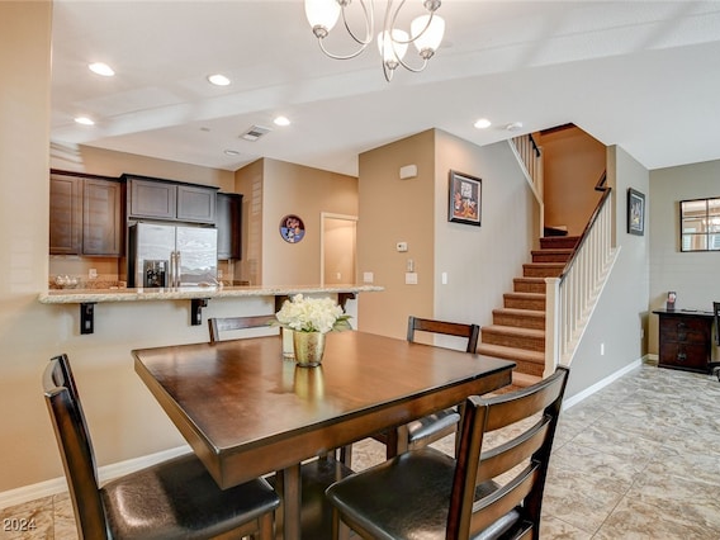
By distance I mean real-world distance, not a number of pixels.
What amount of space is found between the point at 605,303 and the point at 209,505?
4450 mm

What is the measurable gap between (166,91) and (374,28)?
6.36 feet

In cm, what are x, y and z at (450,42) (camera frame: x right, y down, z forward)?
(58, -146, 249)

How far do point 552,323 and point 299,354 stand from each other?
2.74 metres

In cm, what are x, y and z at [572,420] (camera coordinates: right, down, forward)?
(182, 129, 328)

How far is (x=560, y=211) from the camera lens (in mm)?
6420

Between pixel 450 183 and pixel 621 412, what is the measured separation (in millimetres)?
2695

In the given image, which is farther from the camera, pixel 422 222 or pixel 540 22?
pixel 422 222

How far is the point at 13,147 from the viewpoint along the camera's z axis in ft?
6.64

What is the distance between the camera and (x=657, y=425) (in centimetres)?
317

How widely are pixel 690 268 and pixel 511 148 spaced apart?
295 cm

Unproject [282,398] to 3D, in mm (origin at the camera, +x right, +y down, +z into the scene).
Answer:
(-231, 383, 1165)

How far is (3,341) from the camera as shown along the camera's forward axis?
2.00 metres

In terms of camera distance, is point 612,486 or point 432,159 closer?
point 612,486

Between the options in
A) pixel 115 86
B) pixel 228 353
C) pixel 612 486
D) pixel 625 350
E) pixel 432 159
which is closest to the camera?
pixel 228 353

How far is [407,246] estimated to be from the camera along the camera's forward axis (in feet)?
13.8

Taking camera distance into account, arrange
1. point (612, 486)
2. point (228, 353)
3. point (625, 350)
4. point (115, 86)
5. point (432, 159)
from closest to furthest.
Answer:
point (228, 353) → point (612, 486) → point (115, 86) → point (432, 159) → point (625, 350)

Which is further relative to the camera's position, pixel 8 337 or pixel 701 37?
pixel 701 37

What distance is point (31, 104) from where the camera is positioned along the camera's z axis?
2.07m

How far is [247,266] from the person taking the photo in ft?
18.7

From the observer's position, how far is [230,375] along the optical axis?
139 centimetres

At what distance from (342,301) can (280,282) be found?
2.58 metres

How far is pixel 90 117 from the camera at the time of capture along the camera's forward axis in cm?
387
